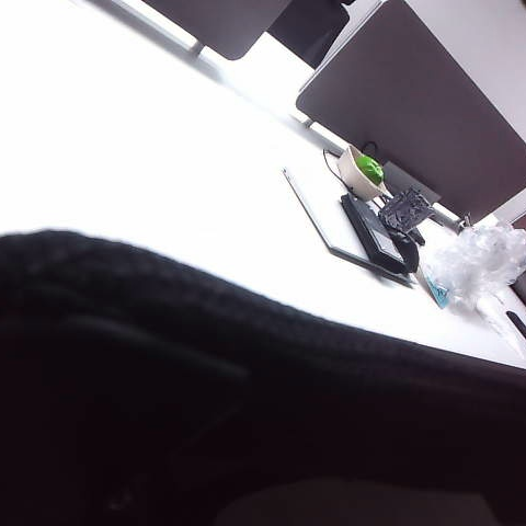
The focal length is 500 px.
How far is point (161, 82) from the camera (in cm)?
84.8
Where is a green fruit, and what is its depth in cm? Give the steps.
Pixel: (373, 170)
Endpoints: (359, 157), (383, 180)
Apparent span = √((383 − 359)² + (180 − 157)²) = 33 px
Physical span ≈ 8.9 cm
Distance = focal length × physical span ÷ apparent span = 500 × 8.9 ÷ 33 = 134.8 cm
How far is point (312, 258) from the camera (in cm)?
78.0
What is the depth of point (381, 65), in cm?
131.8
